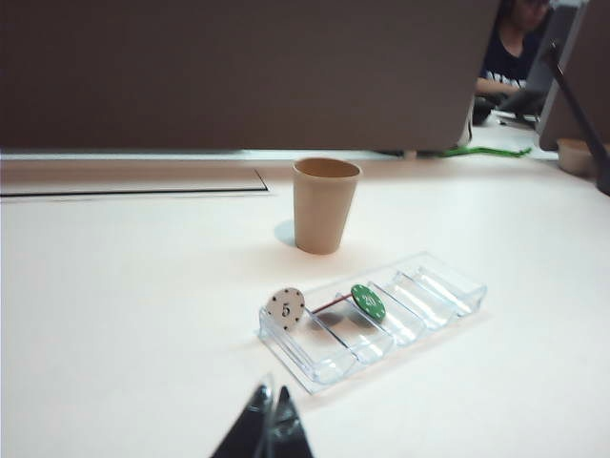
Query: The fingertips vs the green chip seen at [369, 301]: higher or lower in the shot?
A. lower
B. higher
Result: A
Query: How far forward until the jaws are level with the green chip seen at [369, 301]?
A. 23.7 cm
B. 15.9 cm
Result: A
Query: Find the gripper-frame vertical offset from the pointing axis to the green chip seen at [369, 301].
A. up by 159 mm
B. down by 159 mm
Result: B
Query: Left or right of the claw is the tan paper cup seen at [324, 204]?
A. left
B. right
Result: B
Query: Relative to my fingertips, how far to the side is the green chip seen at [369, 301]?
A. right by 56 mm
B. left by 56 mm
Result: A
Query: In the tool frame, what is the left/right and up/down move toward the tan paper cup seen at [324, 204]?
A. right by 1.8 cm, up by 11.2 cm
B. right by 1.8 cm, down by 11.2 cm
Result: B
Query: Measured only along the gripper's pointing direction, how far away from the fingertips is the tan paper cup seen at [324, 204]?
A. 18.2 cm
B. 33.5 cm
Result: B
